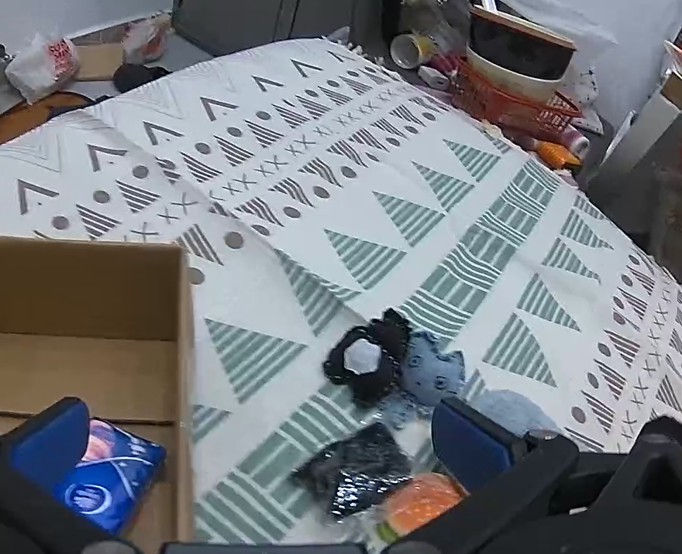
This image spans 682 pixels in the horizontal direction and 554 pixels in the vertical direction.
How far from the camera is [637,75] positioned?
886 millimetres

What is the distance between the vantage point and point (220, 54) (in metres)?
1.527

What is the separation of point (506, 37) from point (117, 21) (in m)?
1.268

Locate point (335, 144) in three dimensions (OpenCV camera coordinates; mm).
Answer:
(-4, -146, 567)

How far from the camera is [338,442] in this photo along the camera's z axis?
31.2 centimetres

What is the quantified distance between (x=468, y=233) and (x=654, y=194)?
0.632 m

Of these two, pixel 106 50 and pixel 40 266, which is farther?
pixel 106 50

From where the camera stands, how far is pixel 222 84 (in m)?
0.590

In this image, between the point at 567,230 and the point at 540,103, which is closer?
the point at 567,230

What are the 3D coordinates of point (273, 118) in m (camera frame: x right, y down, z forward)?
(-0.073, -0.179, 0.571)

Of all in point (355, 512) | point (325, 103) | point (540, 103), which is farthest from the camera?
point (540, 103)

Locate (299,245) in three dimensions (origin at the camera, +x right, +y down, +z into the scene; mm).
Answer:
(-36, -28, 461)

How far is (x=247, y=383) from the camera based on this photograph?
1.180 ft

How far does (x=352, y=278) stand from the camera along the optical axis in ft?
1.485

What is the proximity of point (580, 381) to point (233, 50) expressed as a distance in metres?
1.448

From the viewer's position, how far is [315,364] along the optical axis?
0.384 meters

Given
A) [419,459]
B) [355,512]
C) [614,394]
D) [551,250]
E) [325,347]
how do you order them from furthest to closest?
[551,250]
[614,394]
[325,347]
[419,459]
[355,512]

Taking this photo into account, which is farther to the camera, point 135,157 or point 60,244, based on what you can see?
point 135,157

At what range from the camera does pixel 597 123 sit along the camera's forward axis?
0.926m

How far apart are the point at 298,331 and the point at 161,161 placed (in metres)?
0.227

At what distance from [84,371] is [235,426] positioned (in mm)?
112

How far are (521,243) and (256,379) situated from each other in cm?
32.9

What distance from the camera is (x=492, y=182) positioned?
1.990 ft
